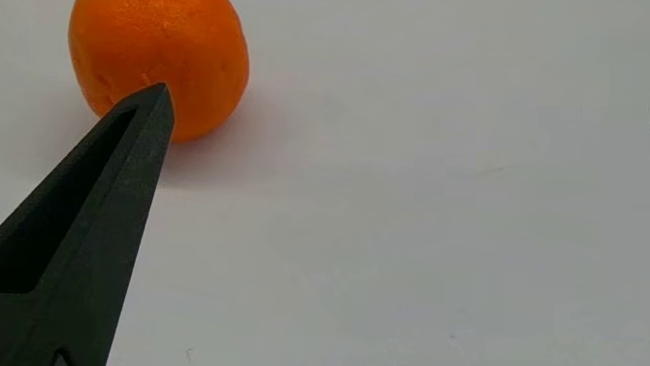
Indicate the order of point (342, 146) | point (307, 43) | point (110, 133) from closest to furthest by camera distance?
point (110, 133) < point (342, 146) < point (307, 43)

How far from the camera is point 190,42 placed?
0.26m

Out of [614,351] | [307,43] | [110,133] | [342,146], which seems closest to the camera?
[110,133]

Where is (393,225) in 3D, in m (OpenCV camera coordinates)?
(0.030, 0.019, 0.283)

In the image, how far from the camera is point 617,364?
240 mm

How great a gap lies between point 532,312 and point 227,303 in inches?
4.79

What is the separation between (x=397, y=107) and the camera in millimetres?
337

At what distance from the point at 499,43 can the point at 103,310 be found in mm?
340

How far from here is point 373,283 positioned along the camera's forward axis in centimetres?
26.2

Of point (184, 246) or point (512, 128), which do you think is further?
point (512, 128)

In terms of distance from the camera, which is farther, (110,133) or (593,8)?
(593,8)

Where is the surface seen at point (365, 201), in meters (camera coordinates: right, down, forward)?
(0.018, 0.008, 0.292)

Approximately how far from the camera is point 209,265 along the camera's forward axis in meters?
0.26

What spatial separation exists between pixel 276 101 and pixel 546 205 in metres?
0.15

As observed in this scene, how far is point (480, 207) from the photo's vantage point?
292 millimetres

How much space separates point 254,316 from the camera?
0.815 feet

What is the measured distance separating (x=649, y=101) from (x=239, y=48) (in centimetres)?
23.1

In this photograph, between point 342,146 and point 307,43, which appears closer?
point 342,146

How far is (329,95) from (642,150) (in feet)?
0.54

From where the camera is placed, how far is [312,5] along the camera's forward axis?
15.97 inches

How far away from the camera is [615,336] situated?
0.25 metres

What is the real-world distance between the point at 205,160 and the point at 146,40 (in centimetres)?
7.1

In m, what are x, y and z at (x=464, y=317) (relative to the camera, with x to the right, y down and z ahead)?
(0.055, 0.053, 0.252)
